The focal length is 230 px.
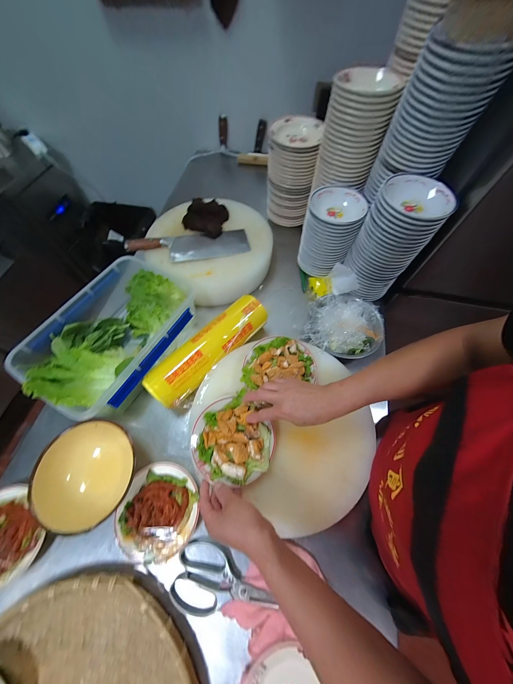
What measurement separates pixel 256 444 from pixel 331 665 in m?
0.232

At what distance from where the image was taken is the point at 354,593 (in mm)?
394

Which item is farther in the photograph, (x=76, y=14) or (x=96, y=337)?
(x=76, y=14)

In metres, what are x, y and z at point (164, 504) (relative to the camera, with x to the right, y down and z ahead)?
(-0.172, 0.304, 0.435)

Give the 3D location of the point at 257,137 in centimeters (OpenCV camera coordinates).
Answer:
(0.5, -74.4, 84.8)

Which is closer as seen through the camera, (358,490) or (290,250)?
(358,490)

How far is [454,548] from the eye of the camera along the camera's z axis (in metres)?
0.161

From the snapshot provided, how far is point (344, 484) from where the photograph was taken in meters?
0.417

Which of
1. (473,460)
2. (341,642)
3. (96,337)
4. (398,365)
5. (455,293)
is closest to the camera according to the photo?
(473,460)

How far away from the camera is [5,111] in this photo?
2.849 feet

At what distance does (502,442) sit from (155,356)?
51.0 cm

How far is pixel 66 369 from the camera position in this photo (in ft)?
1.497

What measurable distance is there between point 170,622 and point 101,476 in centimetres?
25.4

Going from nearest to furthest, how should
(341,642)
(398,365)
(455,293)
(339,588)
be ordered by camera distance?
(341,642) → (398,365) → (339,588) → (455,293)

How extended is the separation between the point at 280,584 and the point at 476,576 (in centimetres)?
20.8

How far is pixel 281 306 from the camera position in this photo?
0.647 meters

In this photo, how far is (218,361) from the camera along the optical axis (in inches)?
19.93

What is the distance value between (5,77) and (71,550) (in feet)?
4.613

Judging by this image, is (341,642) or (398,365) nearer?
(341,642)

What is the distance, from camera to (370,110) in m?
0.430

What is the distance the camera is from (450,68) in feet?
1.026

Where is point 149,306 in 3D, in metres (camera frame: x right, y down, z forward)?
(-0.273, -0.090, 0.592)

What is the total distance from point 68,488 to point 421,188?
843 mm
